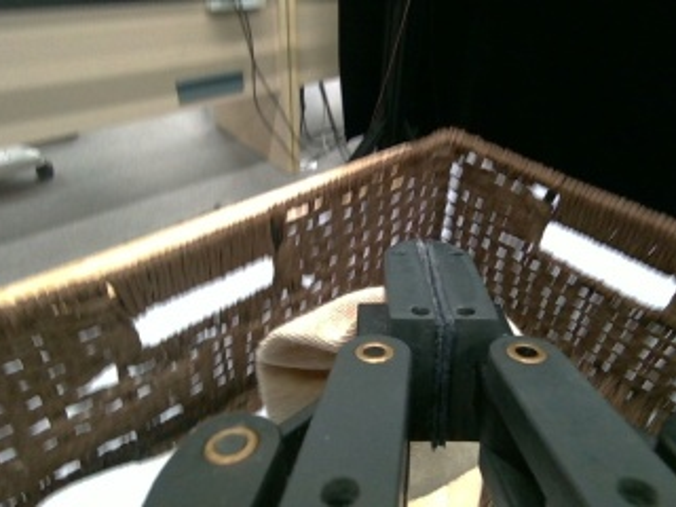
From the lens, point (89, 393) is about 219 millimeters away.
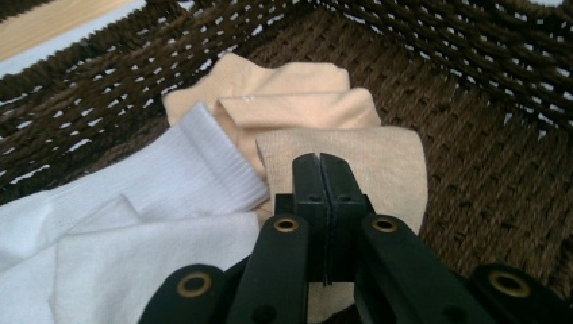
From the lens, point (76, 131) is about 168 millimeters away.
